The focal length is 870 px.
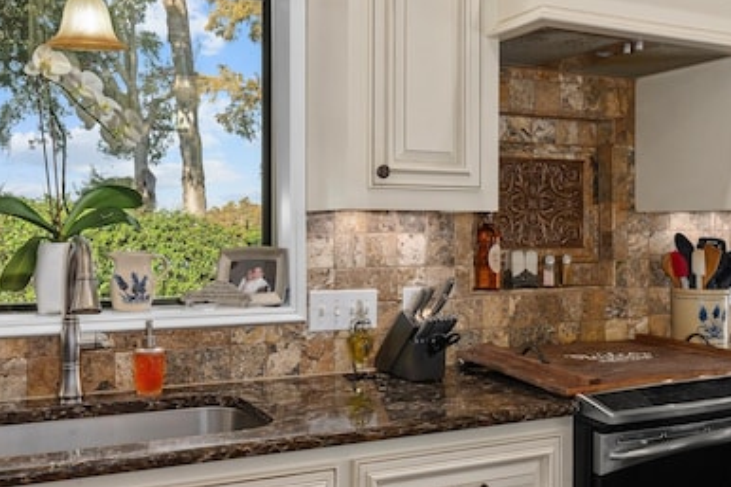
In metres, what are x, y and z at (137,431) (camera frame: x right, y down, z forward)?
(-0.55, 0.45, 2.12)

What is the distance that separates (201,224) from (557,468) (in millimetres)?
1192

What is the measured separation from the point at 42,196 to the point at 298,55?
783mm

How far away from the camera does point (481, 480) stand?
196 cm

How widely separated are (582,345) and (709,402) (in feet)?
2.21

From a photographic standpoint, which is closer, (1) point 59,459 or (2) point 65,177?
(1) point 59,459

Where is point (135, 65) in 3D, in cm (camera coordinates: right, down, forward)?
(-64, -49, 243)

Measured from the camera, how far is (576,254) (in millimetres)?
2978

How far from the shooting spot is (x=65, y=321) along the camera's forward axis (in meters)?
2.11

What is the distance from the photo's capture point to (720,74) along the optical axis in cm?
274

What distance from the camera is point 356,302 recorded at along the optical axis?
253cm

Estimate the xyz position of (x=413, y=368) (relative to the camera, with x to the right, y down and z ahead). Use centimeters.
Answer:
(13, 34, 235)

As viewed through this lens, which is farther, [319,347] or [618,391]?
[319,347]

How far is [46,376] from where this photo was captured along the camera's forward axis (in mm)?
2174

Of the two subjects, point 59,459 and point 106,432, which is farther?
point 106,432

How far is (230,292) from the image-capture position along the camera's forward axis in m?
2.41

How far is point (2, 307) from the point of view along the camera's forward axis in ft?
7.48

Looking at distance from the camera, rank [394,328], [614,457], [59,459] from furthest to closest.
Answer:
[394,328]
[614,457]
[59,459]

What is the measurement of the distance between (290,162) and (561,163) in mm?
1018

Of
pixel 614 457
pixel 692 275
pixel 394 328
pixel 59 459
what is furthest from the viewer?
pixel 692 275

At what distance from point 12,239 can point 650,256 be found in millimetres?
2070

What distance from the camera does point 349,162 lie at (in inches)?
87.3

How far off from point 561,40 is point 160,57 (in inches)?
44.5
